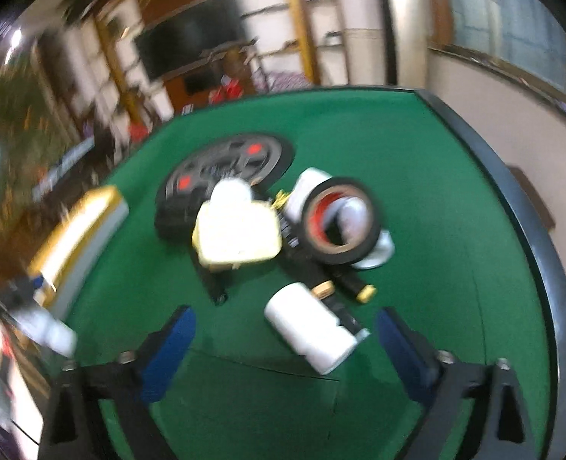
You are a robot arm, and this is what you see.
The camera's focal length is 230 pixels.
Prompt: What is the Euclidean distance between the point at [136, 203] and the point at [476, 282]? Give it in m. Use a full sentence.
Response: The estimated distance from the point at [476, 282] to the point at [136, 203] is 0.487 metres.

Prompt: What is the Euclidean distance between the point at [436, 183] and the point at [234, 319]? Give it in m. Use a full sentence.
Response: The estimated distance from the point at [234, 319] to the point at [436, 183] is 0.278 metres.

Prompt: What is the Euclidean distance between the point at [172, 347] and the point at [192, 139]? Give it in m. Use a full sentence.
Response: The estimated distance from the point at [192, 139] to the point at [172, 347] is 0.532 metres.

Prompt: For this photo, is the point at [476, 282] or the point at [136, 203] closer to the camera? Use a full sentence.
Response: Of the point at [476, 282] and the point at [136, 203], the lower depth value goes to the point at [476, 282].

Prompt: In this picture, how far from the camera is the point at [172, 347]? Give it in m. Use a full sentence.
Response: In camera coordinates, the point at [172, 347] has a depth of 0.078 metres.

